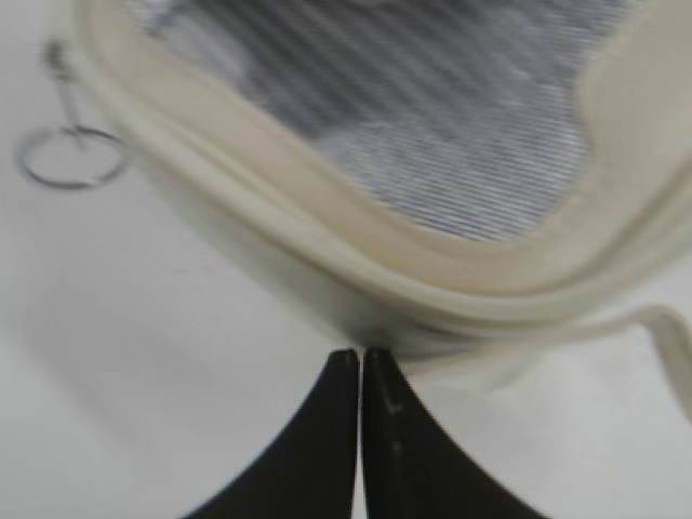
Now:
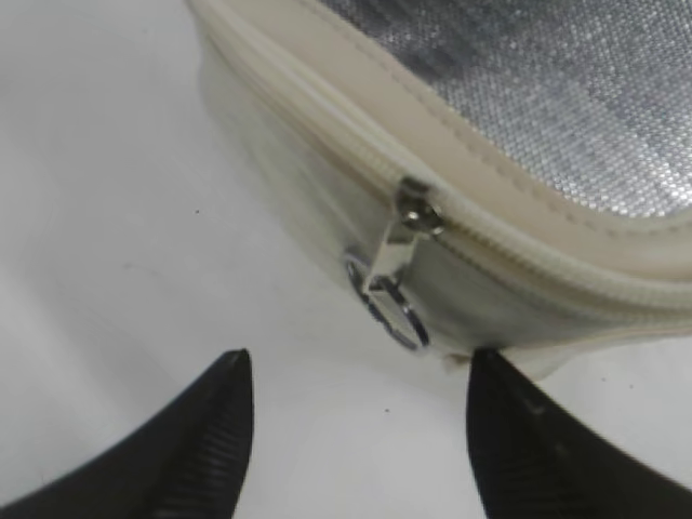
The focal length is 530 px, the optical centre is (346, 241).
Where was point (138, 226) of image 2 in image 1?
[95, 299]
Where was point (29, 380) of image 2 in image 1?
[9, 469]
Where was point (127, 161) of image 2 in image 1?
[75, 235]
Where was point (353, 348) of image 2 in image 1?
hidden
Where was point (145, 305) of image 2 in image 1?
[112, 377]
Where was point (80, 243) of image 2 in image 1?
[40, 325]
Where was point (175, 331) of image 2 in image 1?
[145, 398]
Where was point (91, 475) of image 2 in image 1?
on the gripper
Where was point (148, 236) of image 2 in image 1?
[106, 307]
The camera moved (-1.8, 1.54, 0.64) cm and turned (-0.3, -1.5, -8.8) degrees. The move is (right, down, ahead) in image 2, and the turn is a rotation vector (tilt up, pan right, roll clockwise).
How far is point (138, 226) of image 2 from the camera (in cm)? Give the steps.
Same point in image 1: (95, 299)
Lens distortion: small
Without the rotation = (95, 299) rotated by (0.3, 1.5, 8.8) degrees = (106, 258)
Parallax in x = 106 - 138 = -32 px
Pixels from centre = 106 - 346 = -240 px
Depth = (focal length * move right - pixels from centre * move ahead) / parallax = (530 * (-1.8) - (-240) * 0.64) / (-32) = (-954 - (-153.6)) / (-32) = -800.4 / (-32) = 25.0 cm
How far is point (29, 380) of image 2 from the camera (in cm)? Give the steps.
Same point in image 1: (9, 469)
Lens distortion: small
Without the rotation = (9, 469) rotated by (0.3, 1.5, 8.8) degrees = (-1, 410)
Parallax in x = -1 - 29 = -30 px
Pixels from centre = -1 - 346 = -347 px
Depth = (focal length * move right - pixels from centre * move ahead) / parallax = (530 * (-1.8) - (-347) * 0.64) / (-30) = (-954 - (-222.08)) / (-30) = -731.92 / (-30) = 24.4 cm
